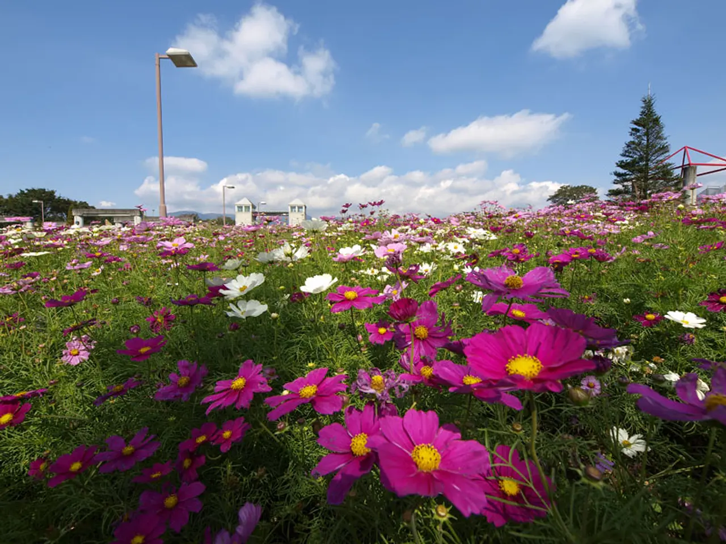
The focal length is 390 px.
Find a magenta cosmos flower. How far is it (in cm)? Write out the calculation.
Position in the image: (529, 356)
Edge pixels: (464, 352), (593, 362)
Apparent size = √((593 - 464)² + (362 - 352)²) = 129 px
Physical size ≈ 8.7 cm
Distance from the camera = focal length × physical size / apparent size = 390 × 8.7 / 129 = 26.3 cm
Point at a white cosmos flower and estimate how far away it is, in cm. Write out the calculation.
Position in the image: (241, 285)
Edge pixels: (220, 294), (264, 275)
Apparent size = √((264 - 220)² + (294 - 275)²) = 48 px
Physical size ≈ 6.7 cm
Distance from the camera = focal length × physical size / apparent size = 390 × 6.7 / 48 = 54.4 cm
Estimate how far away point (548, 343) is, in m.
0.259
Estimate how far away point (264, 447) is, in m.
0.425
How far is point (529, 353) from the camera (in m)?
0.266
